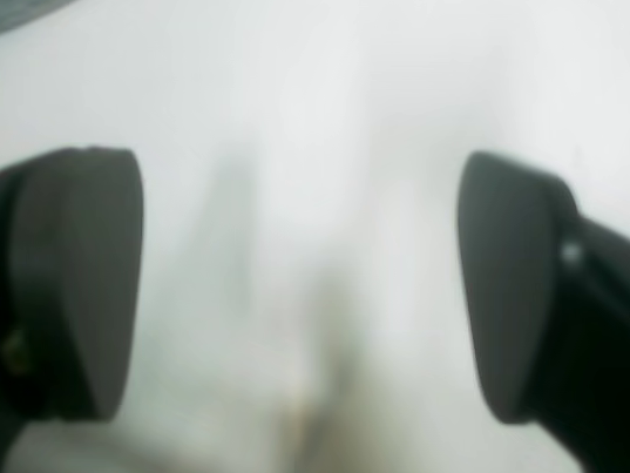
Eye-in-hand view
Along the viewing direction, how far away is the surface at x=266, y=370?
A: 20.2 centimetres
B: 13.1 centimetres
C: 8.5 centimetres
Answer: A
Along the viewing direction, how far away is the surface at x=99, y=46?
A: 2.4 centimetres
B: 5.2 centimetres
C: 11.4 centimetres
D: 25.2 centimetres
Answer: D
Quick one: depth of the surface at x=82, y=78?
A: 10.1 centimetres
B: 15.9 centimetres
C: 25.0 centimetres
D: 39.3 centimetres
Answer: C
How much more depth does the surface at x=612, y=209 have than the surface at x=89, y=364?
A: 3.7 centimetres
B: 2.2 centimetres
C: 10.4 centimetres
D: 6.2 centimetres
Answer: C
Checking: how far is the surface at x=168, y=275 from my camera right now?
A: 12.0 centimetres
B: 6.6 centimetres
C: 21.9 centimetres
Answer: C
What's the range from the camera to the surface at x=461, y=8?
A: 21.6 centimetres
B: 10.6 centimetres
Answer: A
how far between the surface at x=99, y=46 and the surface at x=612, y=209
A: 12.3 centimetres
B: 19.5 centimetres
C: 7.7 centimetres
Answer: B
